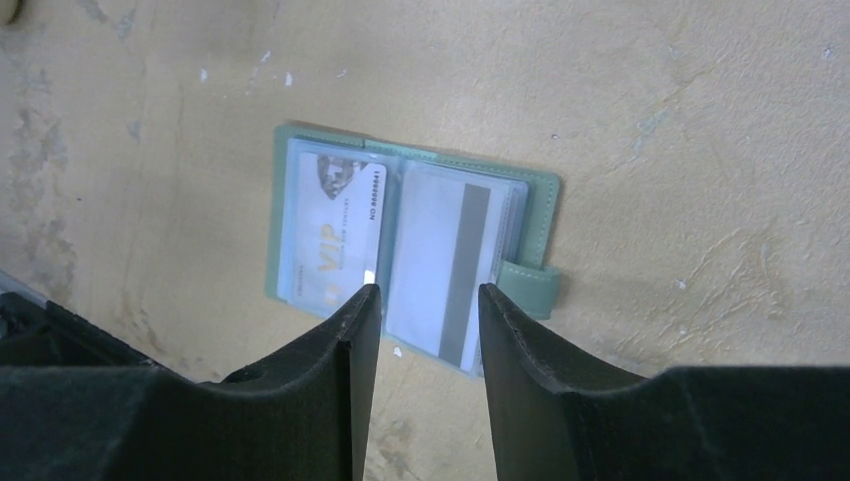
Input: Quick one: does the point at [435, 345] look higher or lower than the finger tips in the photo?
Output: lower
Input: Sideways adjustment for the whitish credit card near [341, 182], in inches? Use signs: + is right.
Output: -1.8
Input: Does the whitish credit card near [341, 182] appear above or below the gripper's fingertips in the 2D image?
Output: above
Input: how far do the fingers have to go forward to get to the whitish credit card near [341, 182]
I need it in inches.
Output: 3.3
